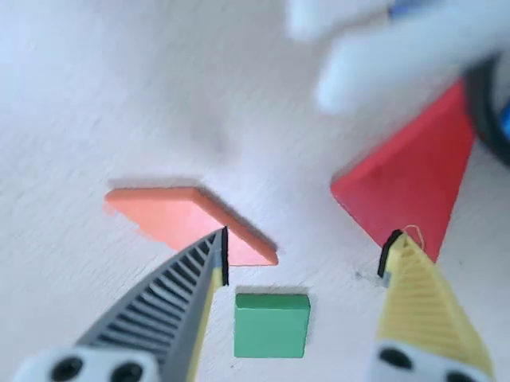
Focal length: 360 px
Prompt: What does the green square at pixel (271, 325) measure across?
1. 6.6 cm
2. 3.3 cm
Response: 2

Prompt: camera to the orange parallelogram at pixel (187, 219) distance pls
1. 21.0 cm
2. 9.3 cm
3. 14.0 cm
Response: 3

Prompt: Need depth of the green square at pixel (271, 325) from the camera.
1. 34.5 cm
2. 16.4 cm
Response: 2

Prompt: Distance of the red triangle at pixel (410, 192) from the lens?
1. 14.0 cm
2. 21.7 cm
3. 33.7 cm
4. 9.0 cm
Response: 1

